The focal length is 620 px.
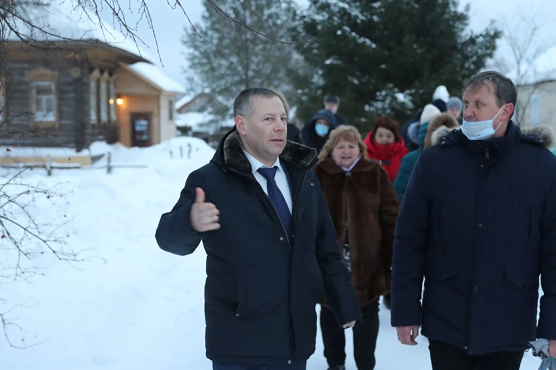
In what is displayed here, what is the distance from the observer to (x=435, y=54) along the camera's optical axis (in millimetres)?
20769

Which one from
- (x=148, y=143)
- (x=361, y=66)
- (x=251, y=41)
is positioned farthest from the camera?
(x=251, y=41)

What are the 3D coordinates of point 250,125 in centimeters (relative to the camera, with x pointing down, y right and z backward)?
(-30, -14, -312)

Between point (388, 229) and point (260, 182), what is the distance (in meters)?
2.33

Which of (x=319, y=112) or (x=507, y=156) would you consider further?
(x=319, y=112)

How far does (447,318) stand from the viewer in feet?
10.4

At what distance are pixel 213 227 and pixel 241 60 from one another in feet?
118

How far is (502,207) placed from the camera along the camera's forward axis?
309cm

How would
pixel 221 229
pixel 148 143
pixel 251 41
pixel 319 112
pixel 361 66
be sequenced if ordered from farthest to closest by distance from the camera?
pixel 251 41 → pixel 148 143 → pixel 361 66 → pixel 319 112 → pixel 221 229

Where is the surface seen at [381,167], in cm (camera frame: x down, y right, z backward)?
(-15, 88, -523)

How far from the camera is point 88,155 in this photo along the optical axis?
21.1 metres

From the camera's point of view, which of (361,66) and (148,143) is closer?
(361,66)

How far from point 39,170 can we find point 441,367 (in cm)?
1621

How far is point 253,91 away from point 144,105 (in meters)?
25.8

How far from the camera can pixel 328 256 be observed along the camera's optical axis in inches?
132

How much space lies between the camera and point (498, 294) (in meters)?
3.11

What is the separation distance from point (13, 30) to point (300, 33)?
62.2 ft

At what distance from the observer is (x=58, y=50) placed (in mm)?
5480

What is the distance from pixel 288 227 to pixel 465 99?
1135 millimetres

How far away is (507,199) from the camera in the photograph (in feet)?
10.1

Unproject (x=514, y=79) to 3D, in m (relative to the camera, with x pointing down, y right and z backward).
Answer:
(-5.02, 11.22, -29.68)

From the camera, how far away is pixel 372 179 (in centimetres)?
520

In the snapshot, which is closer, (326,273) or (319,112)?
(326,273)
